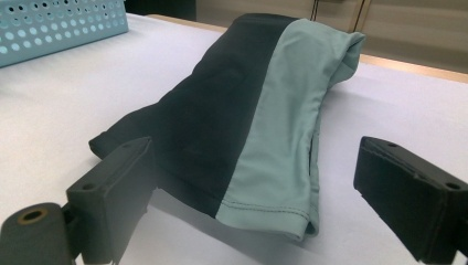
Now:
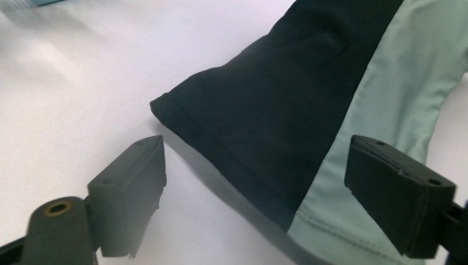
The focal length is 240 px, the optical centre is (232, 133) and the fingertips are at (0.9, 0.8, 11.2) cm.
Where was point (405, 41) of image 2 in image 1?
[283, 67]
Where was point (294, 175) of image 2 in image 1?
[217, 174]
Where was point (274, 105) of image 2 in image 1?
[196, 126]
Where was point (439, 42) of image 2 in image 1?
[307, 66]
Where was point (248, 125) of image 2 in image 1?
[177, 145]
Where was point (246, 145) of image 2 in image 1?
[176, 160]
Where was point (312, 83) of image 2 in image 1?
[225, 105]
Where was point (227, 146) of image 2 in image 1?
[161, 164]
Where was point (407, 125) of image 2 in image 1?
[298, 124]
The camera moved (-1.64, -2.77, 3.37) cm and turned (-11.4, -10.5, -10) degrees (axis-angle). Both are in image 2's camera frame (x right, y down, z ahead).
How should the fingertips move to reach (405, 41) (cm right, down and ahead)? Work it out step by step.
In image 1: (283, 67)
Lens distortion: small
With the camera's turn undone = (283, 67) rotated by (11.4, 10.5, 10) degrees = (355, 21)
Shift in x = 355 - 405 = -50 px
Pixels from centre = 355 - 232 = 123 px
Depth = (focal length * move right - pixels from centre * move ahead) / shift = (240 * (-1.64) - 123 * 3.37) / (-50) = (-393.6 - 414.51) / (-50) = -808.11 / (-50) = 16.2 cm
Right of the camera: about 11.8 cm
Down from the camera: about -6.3 cm
From the fingertips = (right, down, depth) - fingertips = (11.8, -6.3, 16.2) - (0.9, 0.8, 11.2) = (10.9, -7.1, 5.0) cm
Between the fingers? no
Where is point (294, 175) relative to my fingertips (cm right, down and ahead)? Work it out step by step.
In image 1: (217, 174)
Lens distortion: small
With the camera's turn undone = (217, 174) rotated by (11.4, 10.5, 10) degrees = (258, 127)
Shift in y = 127 - 175 = -48 px
Pixels from centre = 127 - 133 = -6 px
Depth = (focal length * move down - pixels from centre * move ahead) / shift = (240 * (-2.77) - (-6) * 3.37) / (-48) = (-664.8 - (-20.22)) / (-48) = -644.58 / (-48) = 13.4 cm
Right of the camera = (x - centre x) * depth / focal length = (294 - 232) * 13.4 / 240 = 3.5 cm
Down from the camera = (y - centre y) * depth / focal length = (175 - 133) * 13.4 / 240 = 2.3 cm
From the fingertips = (right, down, depth) - fingertips = (3.5, 2.3, 13.4) - (0.9, 0.8, 11.2) = (2.6, 1.5, 2.2) cm
Between the fingers? no
